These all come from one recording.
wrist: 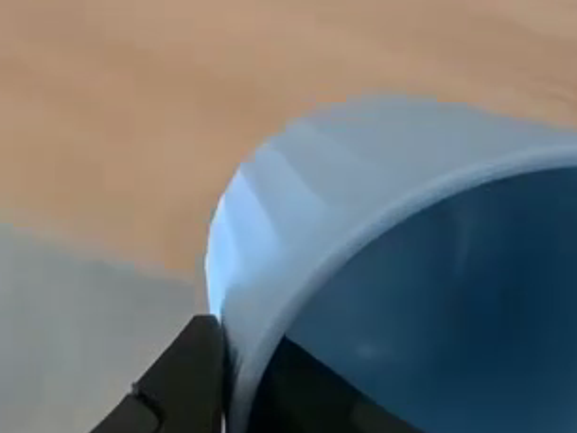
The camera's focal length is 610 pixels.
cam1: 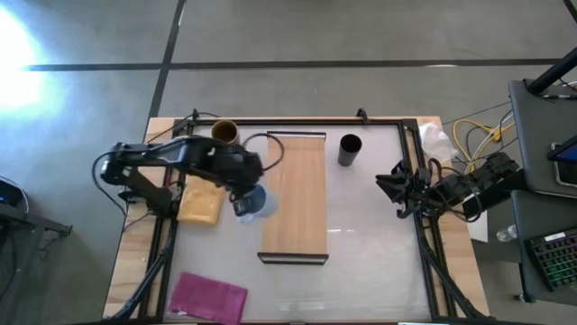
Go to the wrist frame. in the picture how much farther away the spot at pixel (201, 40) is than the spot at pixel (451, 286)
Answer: 8.6 centimetres
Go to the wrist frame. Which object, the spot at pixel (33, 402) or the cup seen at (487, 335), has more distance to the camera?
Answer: The spot at pixel (33, 402)
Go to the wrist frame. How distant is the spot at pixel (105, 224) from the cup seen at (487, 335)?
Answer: 14.0 centimetres
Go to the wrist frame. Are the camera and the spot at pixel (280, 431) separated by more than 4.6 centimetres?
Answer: Yes
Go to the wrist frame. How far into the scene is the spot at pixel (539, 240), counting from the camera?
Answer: 14.5 centimetres
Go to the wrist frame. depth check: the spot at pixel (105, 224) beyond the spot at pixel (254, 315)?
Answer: Yes
